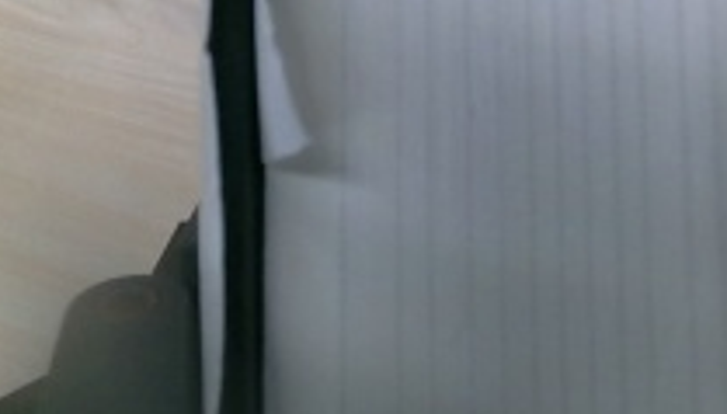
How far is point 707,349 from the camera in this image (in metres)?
0.062

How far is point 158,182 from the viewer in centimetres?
30.2

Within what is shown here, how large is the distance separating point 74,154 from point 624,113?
279mm

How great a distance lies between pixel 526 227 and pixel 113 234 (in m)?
0.269

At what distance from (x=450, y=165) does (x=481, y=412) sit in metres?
0.021

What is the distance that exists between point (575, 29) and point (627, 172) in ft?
0.041

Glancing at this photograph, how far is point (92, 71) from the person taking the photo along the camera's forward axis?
0.300 m

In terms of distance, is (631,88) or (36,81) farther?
(36,81)

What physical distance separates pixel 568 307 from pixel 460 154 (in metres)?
0.015

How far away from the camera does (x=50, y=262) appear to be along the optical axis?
309 mm

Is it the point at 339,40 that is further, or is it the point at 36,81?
the point at 36,81

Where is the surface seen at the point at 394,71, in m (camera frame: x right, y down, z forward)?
(0.003, -0.011, 0.063)

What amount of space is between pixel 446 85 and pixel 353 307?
0.066 feet

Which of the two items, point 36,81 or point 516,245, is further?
point 36,81

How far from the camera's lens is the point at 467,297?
64mm

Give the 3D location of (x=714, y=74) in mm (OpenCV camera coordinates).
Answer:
(29, -11, 60)

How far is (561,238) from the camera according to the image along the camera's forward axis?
6.2cm

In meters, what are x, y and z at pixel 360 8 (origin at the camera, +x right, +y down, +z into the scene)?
(0.000, -0.017, 0.063)

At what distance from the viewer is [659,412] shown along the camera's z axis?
0.063 meters

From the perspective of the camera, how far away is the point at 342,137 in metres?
0.063

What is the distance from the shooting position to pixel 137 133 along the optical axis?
0.988ft
